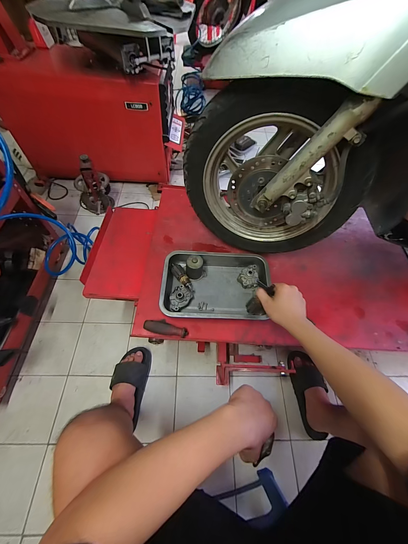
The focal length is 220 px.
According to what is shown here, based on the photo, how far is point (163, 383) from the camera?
818mm

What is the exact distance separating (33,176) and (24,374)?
118.3 centimetres

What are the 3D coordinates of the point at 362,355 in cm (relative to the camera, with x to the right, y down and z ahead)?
(65.5, 34.5, 91.0)

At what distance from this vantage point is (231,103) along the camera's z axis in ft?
1.440

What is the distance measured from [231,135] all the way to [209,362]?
763mm

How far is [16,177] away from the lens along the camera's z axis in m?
0.772

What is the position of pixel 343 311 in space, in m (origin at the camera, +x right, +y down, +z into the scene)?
(0.411, 0.117, 0.650)

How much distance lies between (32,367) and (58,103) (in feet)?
4.601

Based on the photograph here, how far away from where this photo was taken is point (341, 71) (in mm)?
323

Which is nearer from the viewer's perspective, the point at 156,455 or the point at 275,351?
the point at 156,455

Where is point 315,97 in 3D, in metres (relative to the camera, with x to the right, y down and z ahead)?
(0.204, -0.321, 0.404)

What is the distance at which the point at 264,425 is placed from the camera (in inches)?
13.52

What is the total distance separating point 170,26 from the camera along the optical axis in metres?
0.757

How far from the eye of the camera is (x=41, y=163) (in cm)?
133.9

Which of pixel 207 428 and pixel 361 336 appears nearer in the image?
pixel 207 428

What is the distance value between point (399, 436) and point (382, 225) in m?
0.453

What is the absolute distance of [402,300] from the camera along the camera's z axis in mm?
672

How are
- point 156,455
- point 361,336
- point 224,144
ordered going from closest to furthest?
point 156,455, point 224,144, point 361,336

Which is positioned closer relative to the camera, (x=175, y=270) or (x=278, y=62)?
(x=278, y=62)

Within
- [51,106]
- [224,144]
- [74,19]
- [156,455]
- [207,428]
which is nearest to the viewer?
[156,455]

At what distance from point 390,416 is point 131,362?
72.7 cm

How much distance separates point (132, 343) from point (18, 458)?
0.464m

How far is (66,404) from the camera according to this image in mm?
765
